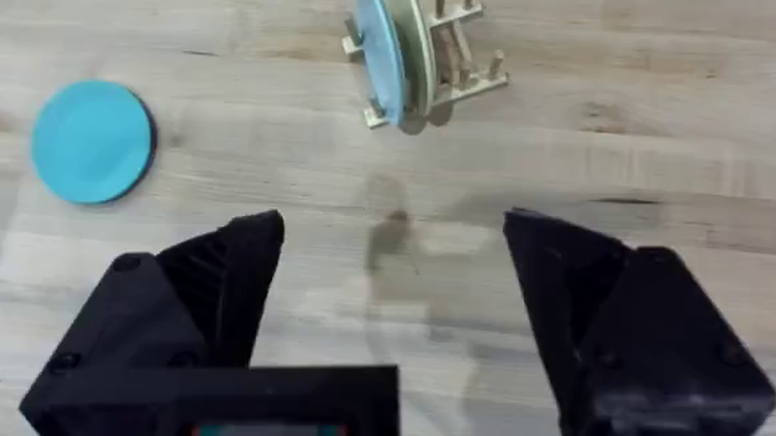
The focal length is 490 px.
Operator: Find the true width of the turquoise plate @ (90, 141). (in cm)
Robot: 12.1
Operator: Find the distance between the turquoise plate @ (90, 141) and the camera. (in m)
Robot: 0.456
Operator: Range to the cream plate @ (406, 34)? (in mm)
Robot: 343
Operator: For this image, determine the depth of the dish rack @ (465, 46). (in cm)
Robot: 43.3
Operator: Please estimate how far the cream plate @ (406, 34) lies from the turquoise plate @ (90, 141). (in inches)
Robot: 12.5
